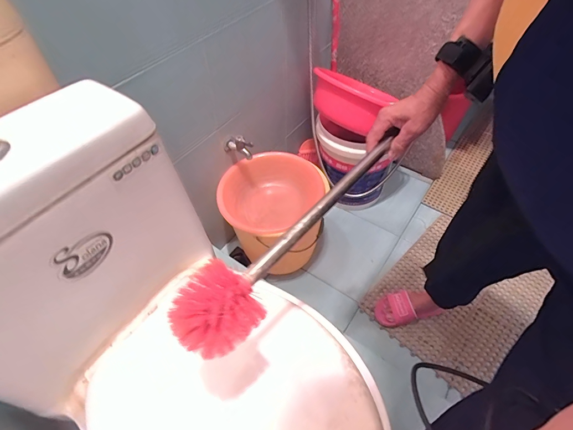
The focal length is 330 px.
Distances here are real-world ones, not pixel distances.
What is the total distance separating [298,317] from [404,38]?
103.1 cm

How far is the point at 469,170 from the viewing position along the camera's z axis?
1.463 m

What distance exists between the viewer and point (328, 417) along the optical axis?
45.9 cm

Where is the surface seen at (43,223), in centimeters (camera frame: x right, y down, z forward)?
(-28.0, 0.9, 38.0)

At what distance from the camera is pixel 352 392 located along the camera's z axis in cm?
47.4

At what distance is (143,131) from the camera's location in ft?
1.445

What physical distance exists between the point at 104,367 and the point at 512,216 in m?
0.677

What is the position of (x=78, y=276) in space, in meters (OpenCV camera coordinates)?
(-0.282, 0.084, 0.448)

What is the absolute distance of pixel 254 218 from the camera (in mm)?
1081

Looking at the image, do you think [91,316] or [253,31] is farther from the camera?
[253,31]

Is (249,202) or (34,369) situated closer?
(34,369)

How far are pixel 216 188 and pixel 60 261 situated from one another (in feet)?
2.178

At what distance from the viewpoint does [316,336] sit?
1.723 feet

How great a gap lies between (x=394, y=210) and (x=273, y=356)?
98.9cm

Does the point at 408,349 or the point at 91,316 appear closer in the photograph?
the point at 91,316

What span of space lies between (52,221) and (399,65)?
1202mm

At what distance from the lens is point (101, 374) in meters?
0.499

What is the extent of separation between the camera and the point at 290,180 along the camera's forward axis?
44.14 inches

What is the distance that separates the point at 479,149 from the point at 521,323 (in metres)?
0.794

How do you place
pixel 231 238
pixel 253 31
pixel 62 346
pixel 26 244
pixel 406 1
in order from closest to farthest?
pixel 26 244 < pixel 62 346 < pixel 253 31 < pixel 406 1 < pixel 231 238

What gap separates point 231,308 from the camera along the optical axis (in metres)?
0.342

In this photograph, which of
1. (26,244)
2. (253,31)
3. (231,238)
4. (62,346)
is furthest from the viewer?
(231,238)

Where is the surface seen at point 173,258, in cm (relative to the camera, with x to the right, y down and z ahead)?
(-20.7, 7.9, 60.2)
